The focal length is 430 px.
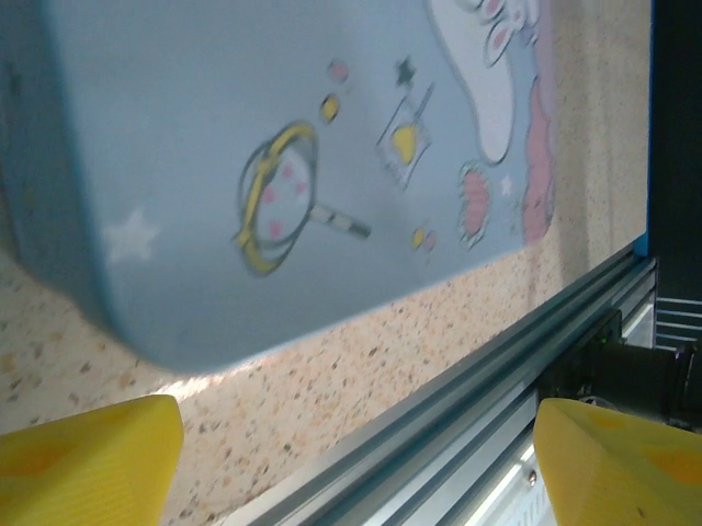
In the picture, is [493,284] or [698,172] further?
[698,172]

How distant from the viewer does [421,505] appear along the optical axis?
22.3 centimetres

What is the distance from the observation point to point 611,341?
42.9 centimetres

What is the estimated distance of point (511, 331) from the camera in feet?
0.953

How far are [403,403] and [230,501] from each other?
93 millimetres

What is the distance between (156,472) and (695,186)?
70.5cm

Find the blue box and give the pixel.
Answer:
[197,132]

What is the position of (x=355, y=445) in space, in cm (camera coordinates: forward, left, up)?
(18.5, -0.2, -8.0)

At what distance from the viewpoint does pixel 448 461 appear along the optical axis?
0.240 meters

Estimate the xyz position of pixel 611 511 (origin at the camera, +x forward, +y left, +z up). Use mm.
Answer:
(67, -41, -39)

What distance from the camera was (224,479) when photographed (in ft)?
0.462

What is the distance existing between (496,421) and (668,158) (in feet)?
1.683

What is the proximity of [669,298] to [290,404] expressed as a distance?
2.135 feet

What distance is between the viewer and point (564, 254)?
1.147 feet

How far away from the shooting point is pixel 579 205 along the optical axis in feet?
1.209

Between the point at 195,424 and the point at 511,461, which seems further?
the point at 511,461

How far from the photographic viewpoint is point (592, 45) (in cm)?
37.2

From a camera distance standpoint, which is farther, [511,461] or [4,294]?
[511,461]
